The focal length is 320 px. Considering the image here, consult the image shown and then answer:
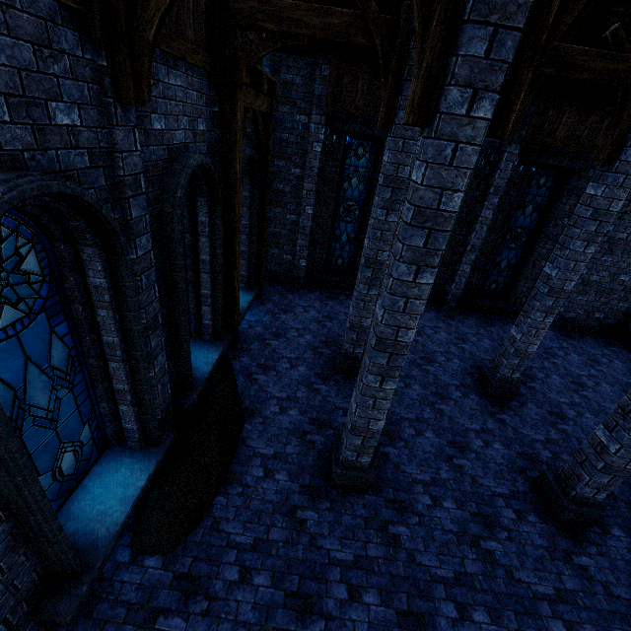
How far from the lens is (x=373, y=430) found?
484 cm

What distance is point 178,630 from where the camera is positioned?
12.3 ft

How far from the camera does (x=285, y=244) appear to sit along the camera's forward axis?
1167 cm

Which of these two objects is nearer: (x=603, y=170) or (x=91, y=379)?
(x=91, y=379)

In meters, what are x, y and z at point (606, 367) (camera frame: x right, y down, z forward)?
(9.57, 1.70, 10.36)

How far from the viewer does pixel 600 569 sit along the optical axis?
5000 mm

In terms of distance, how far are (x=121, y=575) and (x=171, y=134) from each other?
5.98m

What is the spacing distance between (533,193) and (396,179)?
299 inches

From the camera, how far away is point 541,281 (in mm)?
6949

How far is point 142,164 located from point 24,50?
1.60 m

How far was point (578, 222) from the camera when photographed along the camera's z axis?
6.20 meters

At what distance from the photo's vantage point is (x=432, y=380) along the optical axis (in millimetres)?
8516

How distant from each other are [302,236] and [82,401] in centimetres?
870

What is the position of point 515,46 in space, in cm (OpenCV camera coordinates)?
(163, -219, 258)

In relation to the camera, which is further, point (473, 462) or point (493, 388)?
point (493, 388)

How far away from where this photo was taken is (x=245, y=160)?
715cm

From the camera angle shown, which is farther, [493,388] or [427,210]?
[493,388]

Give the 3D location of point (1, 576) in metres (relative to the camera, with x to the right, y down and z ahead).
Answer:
(-2.85, 2.37, 2.86)

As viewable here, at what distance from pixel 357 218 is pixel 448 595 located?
33.6ft

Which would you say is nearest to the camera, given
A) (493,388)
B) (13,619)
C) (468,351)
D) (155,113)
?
(13,619)

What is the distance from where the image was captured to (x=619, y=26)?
4.80m

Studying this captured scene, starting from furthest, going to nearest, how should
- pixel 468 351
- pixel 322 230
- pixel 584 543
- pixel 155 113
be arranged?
1. pixel 322 230
2. pixel 468 351
3. pixel 584 543
4. pixel 155 113

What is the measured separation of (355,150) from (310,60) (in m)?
2.72
